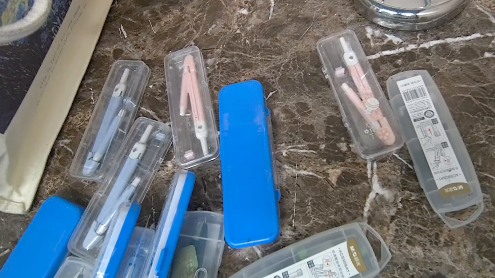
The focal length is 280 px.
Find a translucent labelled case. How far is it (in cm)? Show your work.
Location: (115, 110)
Opposite edges: (87, 180), (134, 60)
Size in pixels = √((134 - 87)² + (180 - 60)²) = 129 px
Actual size ≈ 13.9 cm
Depth = focal length · actual size / size in pixels = 280 · 13.9 / 129 = 30.2 cm
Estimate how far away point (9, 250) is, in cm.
28.9
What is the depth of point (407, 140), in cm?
25.9
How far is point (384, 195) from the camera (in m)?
0.257
